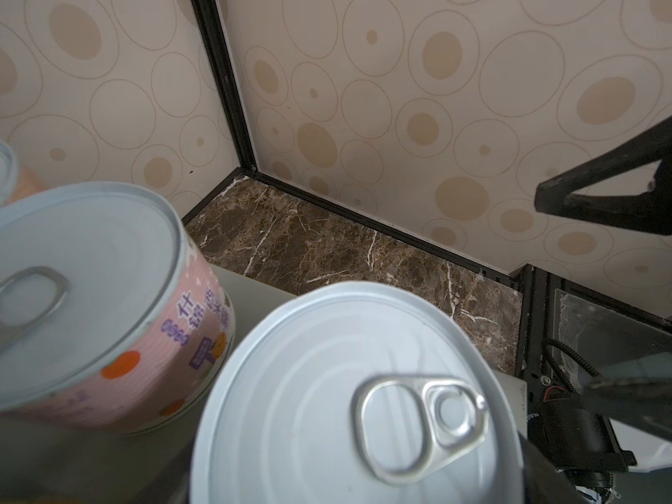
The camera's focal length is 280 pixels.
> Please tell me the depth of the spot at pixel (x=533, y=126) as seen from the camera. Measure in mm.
406 mm.
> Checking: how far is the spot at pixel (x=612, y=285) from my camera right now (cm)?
51.5 cm.
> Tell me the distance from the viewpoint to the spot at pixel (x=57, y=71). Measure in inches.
16.2 in.
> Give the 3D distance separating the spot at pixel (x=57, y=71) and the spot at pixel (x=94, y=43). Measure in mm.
63 mm.
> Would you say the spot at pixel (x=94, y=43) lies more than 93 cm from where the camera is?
No.
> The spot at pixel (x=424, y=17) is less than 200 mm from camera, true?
No.
